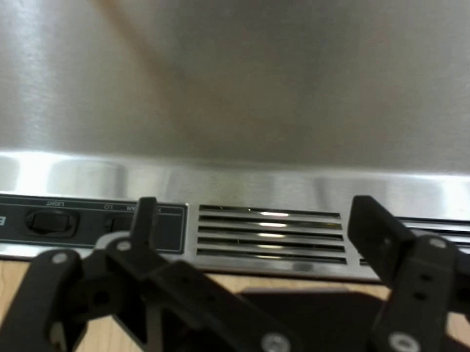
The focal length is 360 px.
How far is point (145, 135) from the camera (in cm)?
21.0
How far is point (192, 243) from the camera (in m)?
0.20
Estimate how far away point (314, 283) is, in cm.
19.4
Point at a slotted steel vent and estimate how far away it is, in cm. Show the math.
Location: (242, 232)
Endpoints: (198, 230), (343, 238)
Apparent size = sqrt((343 - 198)^2 + (238 - 230)^2) = 145 px
Real size ≈ 8.1 cm
Distance from the camera = focal length * real size / apparent size = 360 * 8.1 / 145 = 20.1 cm
